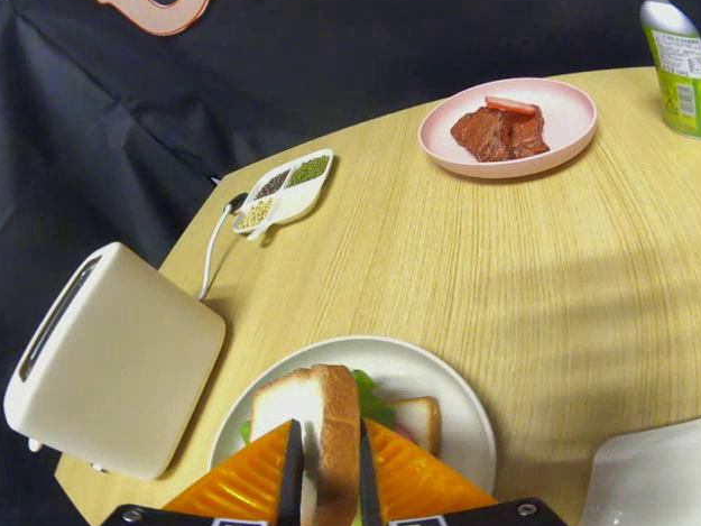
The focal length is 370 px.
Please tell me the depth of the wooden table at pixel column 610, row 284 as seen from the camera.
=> roughly 0.200 meters
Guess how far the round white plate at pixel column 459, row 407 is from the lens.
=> roughly 0.182 meters
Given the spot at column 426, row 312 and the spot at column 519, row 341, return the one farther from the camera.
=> the spot at column 426, row 312
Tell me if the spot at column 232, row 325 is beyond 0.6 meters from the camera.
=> no
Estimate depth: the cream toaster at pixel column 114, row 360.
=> roughly 0.243 meters
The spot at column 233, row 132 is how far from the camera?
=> roughly 0.923 meters
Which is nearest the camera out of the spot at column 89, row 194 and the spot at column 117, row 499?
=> the spot at column 117, row 499
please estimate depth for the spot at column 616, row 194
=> roughly 0.239 meters
